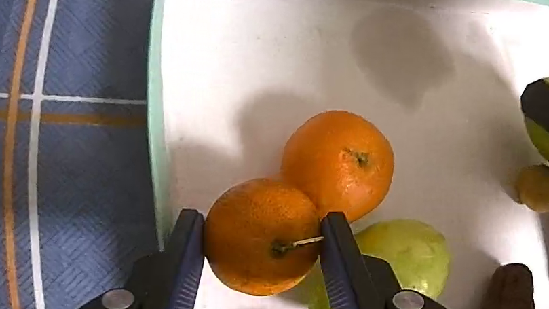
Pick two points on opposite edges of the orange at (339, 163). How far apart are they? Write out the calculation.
Physical size ≈ 3.7 cm
Endpoints: (299, 126), (381, 201)
Size in the image = √((381 - 299)² + (201 - 126)²) = 111 px
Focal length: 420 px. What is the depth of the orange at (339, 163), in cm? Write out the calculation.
Depth = focal length · physical size / size in the image = 420 · 3.7 / 111 = 14.0 cm
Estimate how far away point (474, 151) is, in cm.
18.2
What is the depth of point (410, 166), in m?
0.170
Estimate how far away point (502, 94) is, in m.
0.199
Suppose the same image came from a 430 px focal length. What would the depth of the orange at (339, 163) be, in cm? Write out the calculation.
Depth = focal length · physical size / size in the image = 430 · 3.7 / 111 = 14.3 cm
